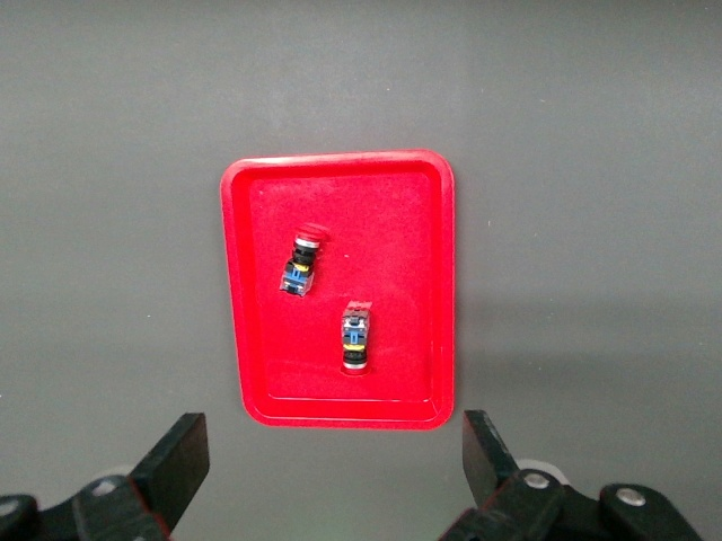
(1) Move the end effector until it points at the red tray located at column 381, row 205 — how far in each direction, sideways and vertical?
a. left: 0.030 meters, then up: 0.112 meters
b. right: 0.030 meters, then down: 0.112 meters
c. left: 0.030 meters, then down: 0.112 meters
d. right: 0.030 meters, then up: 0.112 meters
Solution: d
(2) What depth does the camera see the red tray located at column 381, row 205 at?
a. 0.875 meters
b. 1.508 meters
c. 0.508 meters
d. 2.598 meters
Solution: c
